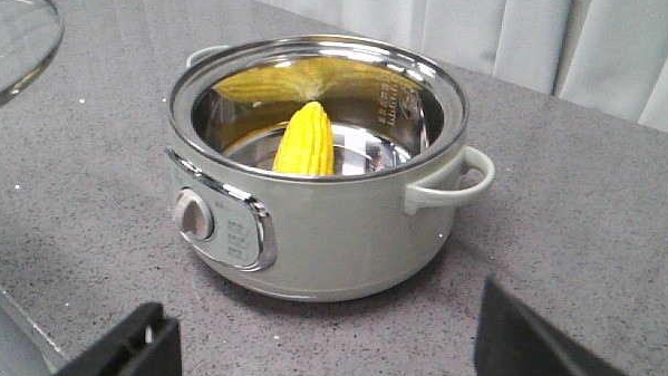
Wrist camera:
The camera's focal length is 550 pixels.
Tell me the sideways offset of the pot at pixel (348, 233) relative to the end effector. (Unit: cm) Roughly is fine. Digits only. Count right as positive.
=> 2
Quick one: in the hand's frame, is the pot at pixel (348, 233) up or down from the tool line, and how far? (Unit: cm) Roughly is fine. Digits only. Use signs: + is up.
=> -9
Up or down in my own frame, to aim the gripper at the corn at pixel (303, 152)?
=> down
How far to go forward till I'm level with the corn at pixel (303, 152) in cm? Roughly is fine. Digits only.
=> 33
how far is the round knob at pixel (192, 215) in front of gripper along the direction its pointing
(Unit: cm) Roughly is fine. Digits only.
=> 26
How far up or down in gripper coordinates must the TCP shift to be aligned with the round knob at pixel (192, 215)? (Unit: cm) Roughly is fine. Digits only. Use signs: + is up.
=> -9
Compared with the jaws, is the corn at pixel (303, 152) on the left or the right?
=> left
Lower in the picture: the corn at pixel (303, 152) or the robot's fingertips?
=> the robot's fingertips
